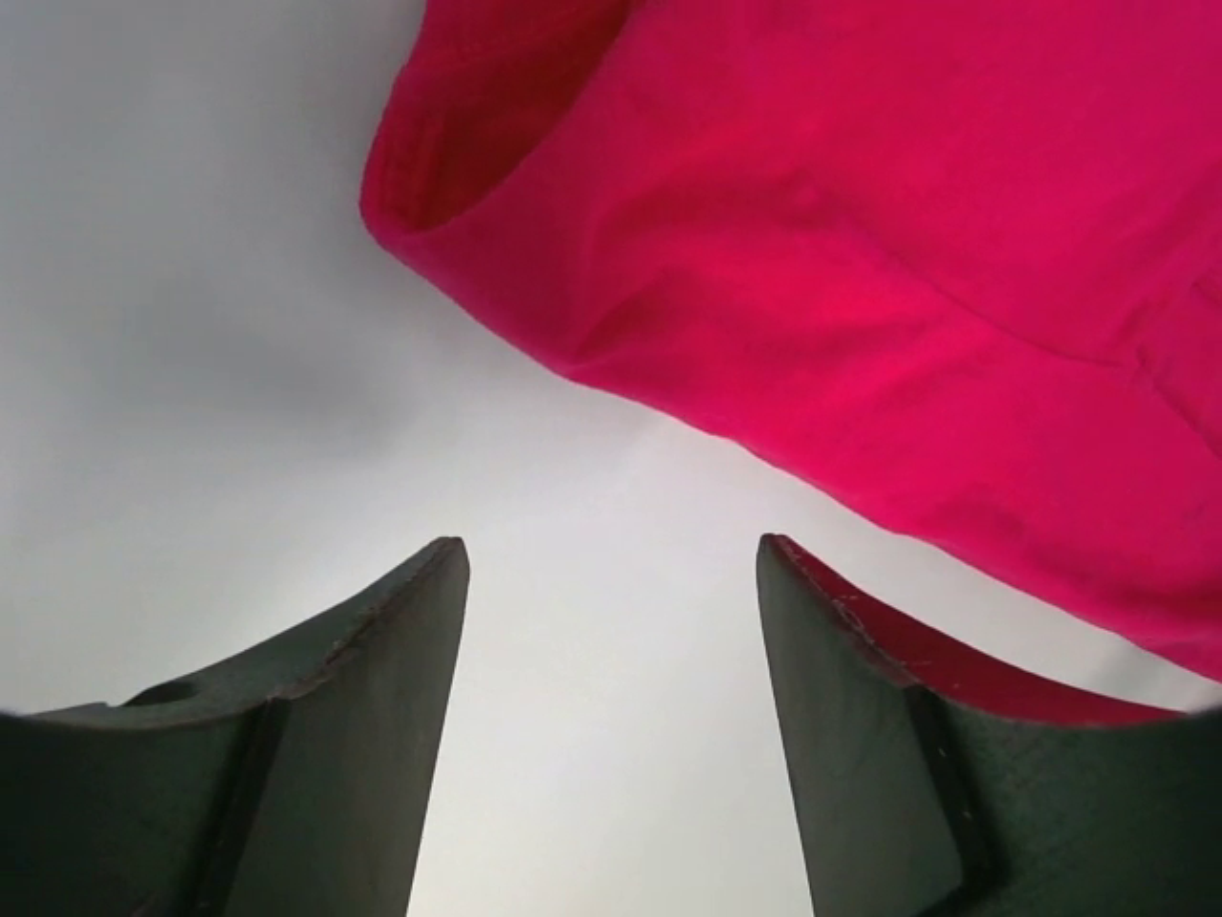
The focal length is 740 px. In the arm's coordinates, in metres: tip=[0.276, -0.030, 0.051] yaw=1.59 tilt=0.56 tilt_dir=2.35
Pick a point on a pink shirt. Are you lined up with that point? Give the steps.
Pink shirt: at (860, 251)
Where the gripper would land: (537, 456)
Error right in the image ≈ 0.080 m
Error up in the image ≈ 0.045 m
Image right, in the arm's axes = (cos(yaw), sin(yaw)) = (cos(1.59), sin(1.59)) = (-0.019, 1.000)
Image up, in the arm's axes = (-sin(yaw), cos(yaw)) = (-1.000, -0.019)
Move = error right × image right + error up × image up = 0.080 × (-0.019, 1.000) + 0.045 × (-1.000, -0.019) = (-0.047, 0.079) m
Goal = tip + move = (0.276, -0.030) + (-0.047, 0.079) = (0.229, 0.049) m
Length of the move = √((-0.047)² + 0.079²) = 0.092 m
Lined up (within 0.02 m)? 0.092 ≥ 0.02, so no
